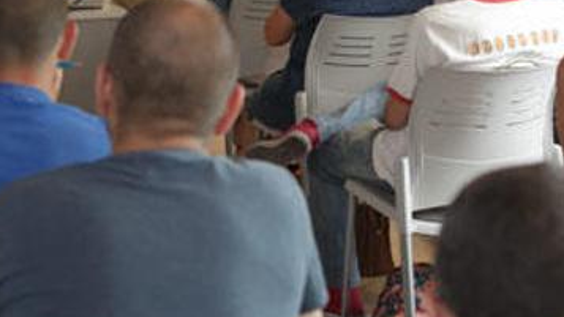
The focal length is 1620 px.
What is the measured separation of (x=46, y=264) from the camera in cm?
209

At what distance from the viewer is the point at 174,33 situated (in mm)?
2293

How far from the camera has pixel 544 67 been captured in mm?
4166

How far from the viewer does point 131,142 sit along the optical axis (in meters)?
2.28

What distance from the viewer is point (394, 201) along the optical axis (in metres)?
4.49

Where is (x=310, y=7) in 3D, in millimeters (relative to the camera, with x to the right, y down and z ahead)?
(87, -464, 4973)

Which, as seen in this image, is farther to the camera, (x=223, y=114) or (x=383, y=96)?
(x=383, y=96)

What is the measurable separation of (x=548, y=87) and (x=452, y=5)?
1.10ft

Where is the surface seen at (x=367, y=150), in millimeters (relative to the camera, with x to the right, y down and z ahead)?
(246, -23, 4737)

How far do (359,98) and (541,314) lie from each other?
3236 millimetres

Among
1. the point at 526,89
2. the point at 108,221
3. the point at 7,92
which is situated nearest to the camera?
the point at 108,221

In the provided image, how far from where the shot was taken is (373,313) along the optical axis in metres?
4.86

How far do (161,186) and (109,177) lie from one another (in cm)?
7

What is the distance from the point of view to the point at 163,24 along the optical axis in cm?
230

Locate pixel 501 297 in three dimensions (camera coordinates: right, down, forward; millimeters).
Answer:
(201, 127, 1517)

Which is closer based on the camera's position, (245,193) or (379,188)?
(245,193)

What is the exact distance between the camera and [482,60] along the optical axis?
4.28m

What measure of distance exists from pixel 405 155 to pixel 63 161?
1.82 metres

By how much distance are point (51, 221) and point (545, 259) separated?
30.8 inches

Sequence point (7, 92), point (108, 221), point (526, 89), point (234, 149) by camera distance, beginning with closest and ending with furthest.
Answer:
point (108, 221) → point (7, 92) → point (526, 89) → point (234, 149)

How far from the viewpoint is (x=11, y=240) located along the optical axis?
212 cm

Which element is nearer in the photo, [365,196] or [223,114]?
[223,114]

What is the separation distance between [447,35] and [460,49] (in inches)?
1.9
